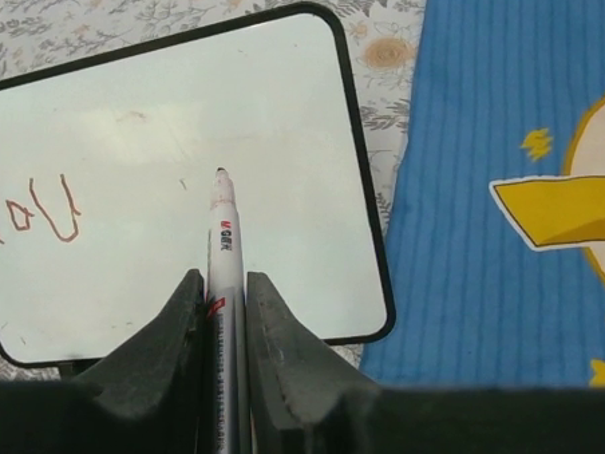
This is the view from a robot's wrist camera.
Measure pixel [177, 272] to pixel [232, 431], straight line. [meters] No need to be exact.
Roughly 0.28 meters
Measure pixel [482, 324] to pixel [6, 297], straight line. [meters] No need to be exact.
Roughly 0.33 meters
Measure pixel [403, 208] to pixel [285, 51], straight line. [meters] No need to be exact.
Roughly 0.18 meters
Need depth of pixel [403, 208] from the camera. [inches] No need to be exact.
Roughly 17 inches
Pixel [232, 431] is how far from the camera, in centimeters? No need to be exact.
Roughly 10 centimeters
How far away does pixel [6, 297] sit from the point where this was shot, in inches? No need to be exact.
Roughly 16 inches
